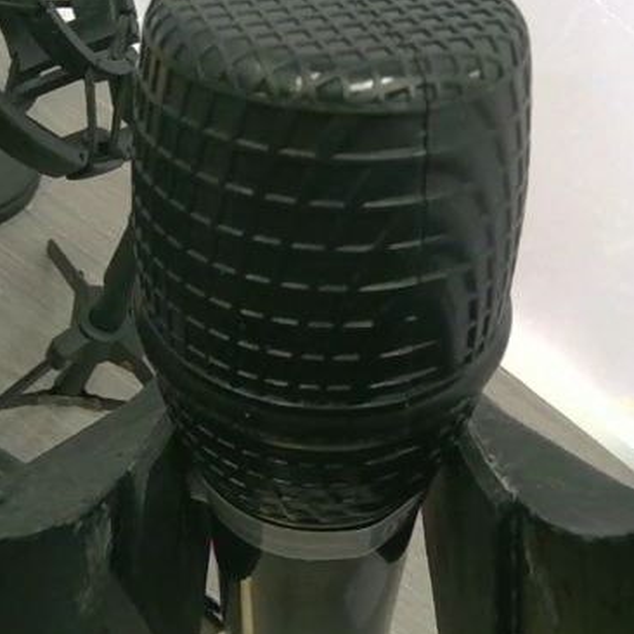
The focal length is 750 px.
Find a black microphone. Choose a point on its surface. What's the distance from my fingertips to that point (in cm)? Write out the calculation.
Where the fingertips would meet: pixel (318, 369), depth ≈ 14.9 cm
Black microphone: pixel (335, 99), depth ≈ 6.8 cm
Ahead = object depth - fingertip depth = 6.8 - 14.9 = -8.1 cm
Right of the fingertips ≈ 0.3 cm
Down from the fingertips ≈ -3.4 cm
Distance = √(ahead² + right² + down²) = √((-8.1)² + 0.3² + (-3.4)²) = 8.8 cm
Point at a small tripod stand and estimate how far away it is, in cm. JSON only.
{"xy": [96, 342], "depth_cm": 32.5}
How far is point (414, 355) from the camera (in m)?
0.085
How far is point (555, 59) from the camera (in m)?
0.458
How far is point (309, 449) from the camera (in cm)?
9.0
